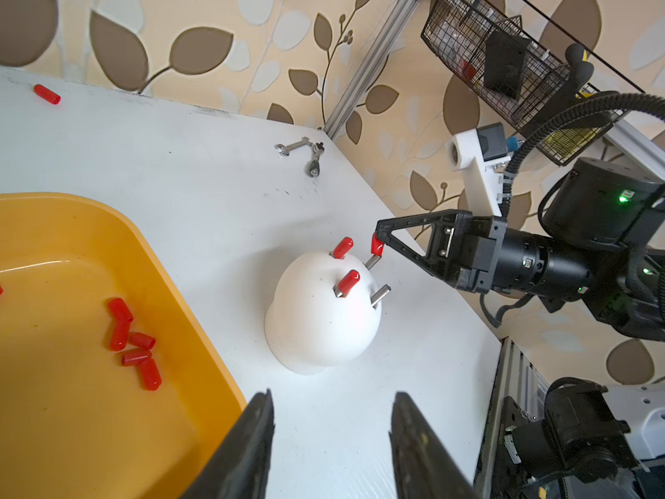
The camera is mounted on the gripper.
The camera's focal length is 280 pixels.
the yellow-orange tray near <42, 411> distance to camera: 0.18 m
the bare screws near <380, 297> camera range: 0.27 m
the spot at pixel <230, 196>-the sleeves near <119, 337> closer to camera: The sleeves near <119, 337>
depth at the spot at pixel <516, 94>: 0.51 m
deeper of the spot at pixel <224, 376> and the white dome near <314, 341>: The white dome near <314, 341>
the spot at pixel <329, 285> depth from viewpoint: 0.26 m
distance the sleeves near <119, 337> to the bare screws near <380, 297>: 0.23 m
